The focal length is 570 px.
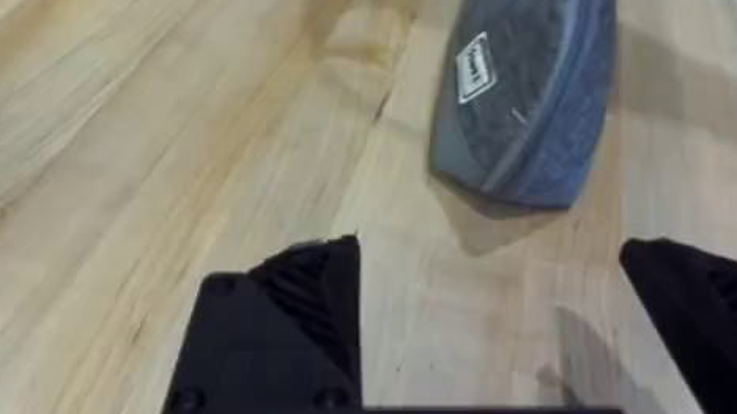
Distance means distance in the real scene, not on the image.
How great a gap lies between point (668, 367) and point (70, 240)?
0.26 m

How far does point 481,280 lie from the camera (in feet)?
0.85

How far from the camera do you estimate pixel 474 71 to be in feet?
0.92

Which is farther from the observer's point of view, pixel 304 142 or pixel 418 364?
pixel 304 142

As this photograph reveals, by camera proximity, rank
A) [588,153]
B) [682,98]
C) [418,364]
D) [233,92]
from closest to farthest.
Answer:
[418,364] → [588,153] → [233,92] → [682,98]

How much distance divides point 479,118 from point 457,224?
0.05 metres

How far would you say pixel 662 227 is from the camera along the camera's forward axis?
0.29 metres

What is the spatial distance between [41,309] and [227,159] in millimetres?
106

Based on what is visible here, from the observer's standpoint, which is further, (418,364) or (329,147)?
(329,147)

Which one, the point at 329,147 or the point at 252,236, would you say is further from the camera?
the point at 329,147

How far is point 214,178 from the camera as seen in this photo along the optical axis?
0.28 m

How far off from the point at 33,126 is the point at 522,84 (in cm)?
23.6

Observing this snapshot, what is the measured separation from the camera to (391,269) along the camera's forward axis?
10.11 inches

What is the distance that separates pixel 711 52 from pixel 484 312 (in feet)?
0.93

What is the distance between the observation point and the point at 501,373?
0.765ft

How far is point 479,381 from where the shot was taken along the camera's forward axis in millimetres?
229

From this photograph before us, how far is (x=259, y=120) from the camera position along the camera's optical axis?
305 mm

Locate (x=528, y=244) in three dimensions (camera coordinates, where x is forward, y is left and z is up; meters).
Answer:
(0.276, -0.077, -0.018)

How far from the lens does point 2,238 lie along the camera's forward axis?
24.2 cm

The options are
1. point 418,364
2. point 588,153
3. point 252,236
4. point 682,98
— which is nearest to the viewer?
point 418,364

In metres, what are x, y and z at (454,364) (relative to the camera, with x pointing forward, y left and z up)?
(0.233, -0.035, -0.064)

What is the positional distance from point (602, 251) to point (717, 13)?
0.892 ft

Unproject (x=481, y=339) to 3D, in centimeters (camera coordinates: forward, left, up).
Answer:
(24.2, -4.7, -5.6)
